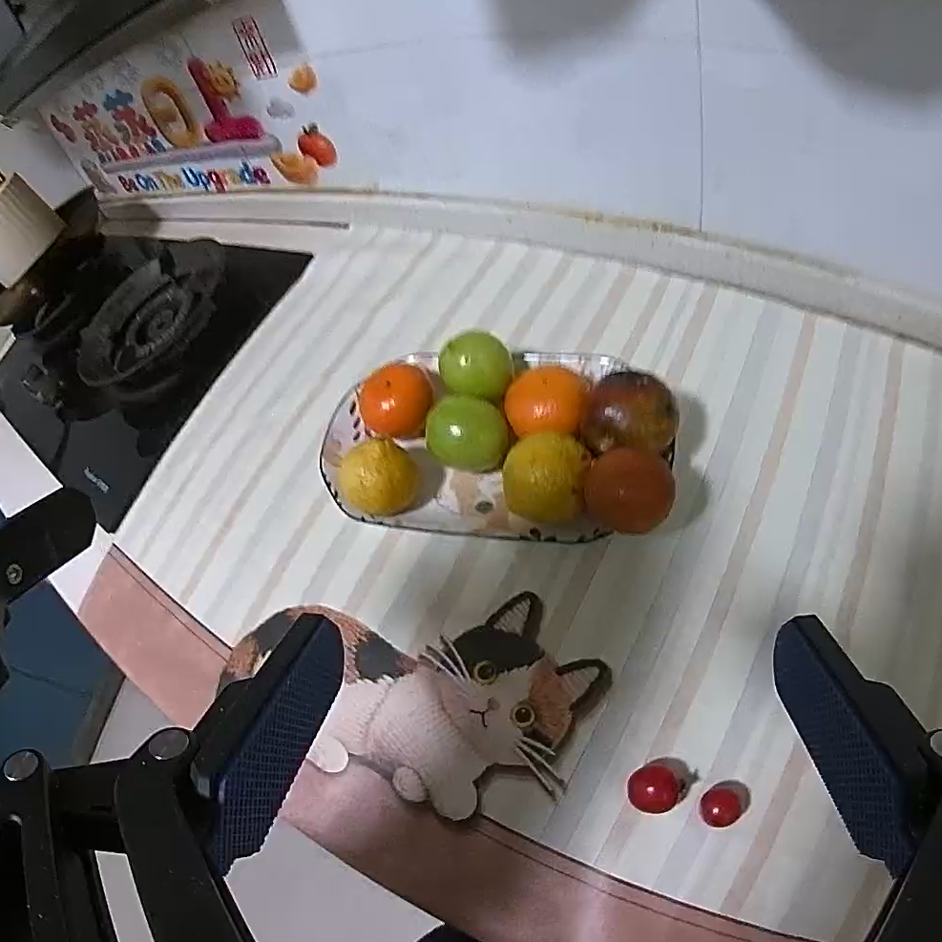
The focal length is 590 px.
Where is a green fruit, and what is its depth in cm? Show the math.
Position in the image: (467, 429)
Edge pixels: (460, 468), (474, 397)
Size in pixels = √((474 − 460)² + (468 − 397)²) = 72 px
Actual size ≈ 5.1 cm
Depth = focal length × actual size / size in pixels = 590 × 5.1 / 72 = 41.8 cm
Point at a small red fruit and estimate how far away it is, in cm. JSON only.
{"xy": [653, 786], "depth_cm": 29.8}
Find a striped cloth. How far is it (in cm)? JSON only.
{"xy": [859, 476], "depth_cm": 40.0}
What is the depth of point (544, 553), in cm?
40.9
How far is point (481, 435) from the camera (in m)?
0.410
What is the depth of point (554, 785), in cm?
32.7
